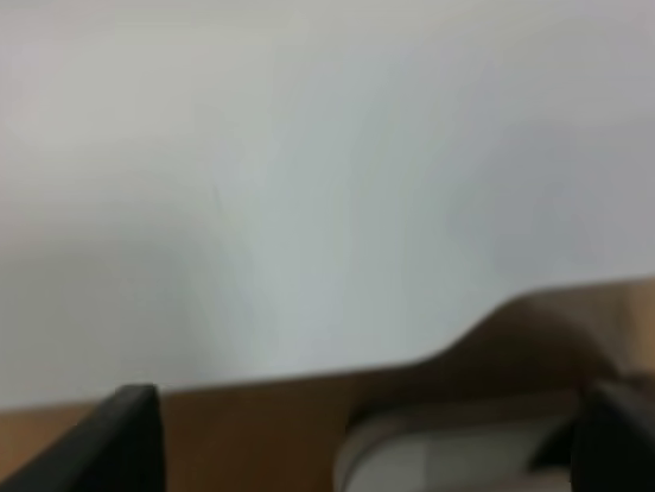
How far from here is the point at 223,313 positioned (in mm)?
251

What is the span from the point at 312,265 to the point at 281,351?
35mm

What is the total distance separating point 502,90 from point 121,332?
15.3 cm

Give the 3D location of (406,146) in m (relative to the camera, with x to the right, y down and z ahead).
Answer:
(0.027, -0.033, 0.242)

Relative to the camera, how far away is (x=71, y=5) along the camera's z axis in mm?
231

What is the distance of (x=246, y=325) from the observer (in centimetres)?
25.4

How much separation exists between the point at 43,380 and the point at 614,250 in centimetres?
20.8

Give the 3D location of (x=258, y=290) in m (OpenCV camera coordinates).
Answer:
(-0.024, 0.015, 0.250)

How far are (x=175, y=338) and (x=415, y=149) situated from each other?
0.346ft

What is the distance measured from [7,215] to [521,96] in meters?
0.176

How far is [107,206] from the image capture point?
9.58 inches

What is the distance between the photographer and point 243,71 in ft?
0.778

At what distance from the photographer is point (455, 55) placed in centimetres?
23.9

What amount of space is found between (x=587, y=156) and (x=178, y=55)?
0.461 feet

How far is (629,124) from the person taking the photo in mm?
244

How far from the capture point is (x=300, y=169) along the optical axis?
0.242 metres

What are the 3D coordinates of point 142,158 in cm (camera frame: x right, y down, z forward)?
(-6.1, -2.9, 24.1)

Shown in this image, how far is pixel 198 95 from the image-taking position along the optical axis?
0.781ft
